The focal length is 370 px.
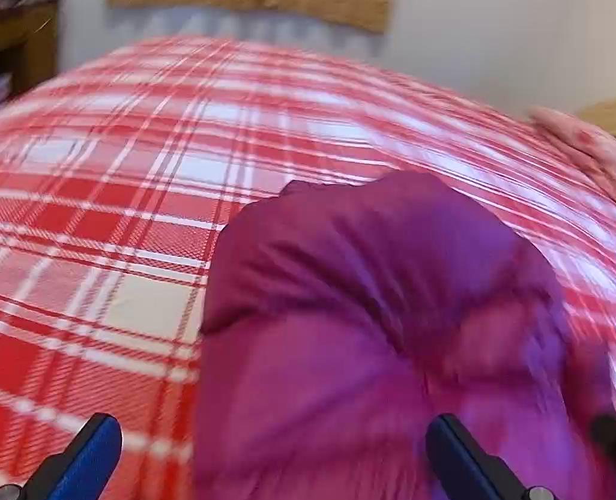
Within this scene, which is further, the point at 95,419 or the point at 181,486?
the point at 181,486

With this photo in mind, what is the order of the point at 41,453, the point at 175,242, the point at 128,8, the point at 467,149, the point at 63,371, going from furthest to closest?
the point at 128,8 > the point at 467,149 > the point at 175,242 > the point at 63,371 > the point at 41,453

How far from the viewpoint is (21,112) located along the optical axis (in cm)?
37.6

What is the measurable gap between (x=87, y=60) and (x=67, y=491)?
7.685 ft

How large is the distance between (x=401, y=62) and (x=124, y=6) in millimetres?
1520

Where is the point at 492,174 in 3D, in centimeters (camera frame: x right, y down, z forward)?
(28.6, -12.5, 51.7)

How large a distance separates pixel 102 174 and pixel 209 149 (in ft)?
0.366

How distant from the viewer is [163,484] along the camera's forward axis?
0.389 ft

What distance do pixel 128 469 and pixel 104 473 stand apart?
0.156ft

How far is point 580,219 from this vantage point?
1.679ft

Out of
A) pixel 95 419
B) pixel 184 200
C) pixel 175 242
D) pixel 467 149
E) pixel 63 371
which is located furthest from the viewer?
pixel 467 149

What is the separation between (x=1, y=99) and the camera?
1.239 metres

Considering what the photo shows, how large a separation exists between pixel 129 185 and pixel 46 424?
205mm

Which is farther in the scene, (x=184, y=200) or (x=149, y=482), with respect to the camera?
(x=184, y=200)

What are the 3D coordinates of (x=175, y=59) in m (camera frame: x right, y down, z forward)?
(-0.268, -0.422, 0.686)

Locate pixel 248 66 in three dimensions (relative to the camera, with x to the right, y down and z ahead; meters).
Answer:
(-0.115, -0.392, 0.709)

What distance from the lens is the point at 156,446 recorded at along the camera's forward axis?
0.431 feet

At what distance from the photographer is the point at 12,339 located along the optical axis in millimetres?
146

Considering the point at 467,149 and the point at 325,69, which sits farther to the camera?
the point at 325,69

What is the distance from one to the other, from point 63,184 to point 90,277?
120mm

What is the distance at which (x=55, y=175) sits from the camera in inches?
10.40

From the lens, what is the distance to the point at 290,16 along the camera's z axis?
5.500ft

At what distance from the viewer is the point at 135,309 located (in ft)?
0.615
